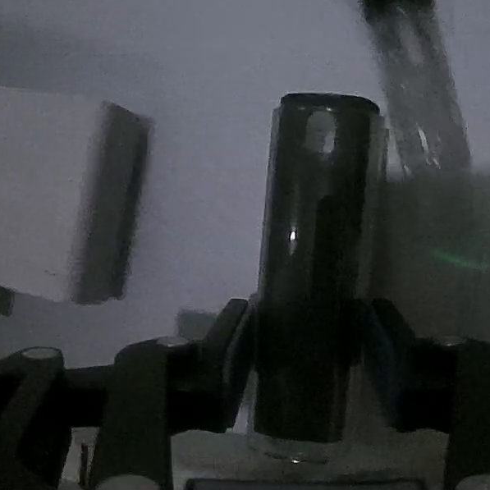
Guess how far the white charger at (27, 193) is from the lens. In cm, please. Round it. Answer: 17 cm.
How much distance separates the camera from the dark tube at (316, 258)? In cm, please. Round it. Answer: 13 cm.
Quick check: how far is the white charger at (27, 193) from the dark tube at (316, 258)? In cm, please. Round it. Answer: 10 cm.
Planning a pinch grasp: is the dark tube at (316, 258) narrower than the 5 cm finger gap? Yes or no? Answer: Yes.
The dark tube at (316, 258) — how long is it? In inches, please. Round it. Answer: 3 in.
